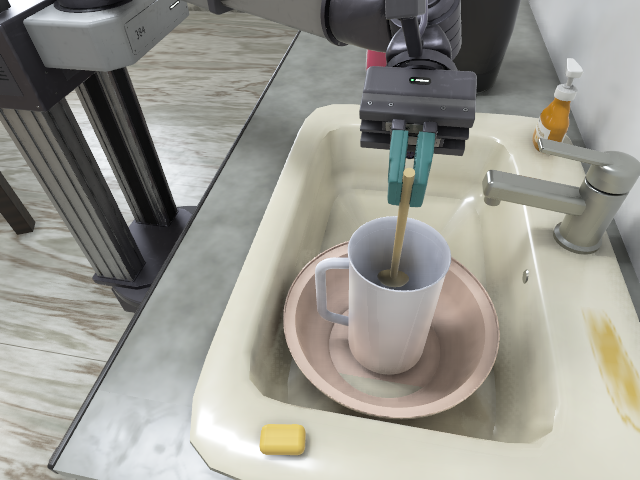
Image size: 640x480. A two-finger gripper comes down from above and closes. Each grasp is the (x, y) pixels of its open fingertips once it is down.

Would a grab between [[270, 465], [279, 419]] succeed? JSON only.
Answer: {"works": true}

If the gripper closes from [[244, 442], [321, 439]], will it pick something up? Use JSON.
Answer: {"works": true}

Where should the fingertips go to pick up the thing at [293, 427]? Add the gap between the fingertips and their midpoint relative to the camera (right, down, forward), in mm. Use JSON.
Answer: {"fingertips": [[281, 468], [284, 418]], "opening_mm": 48, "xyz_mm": [-37, 202, 434]}

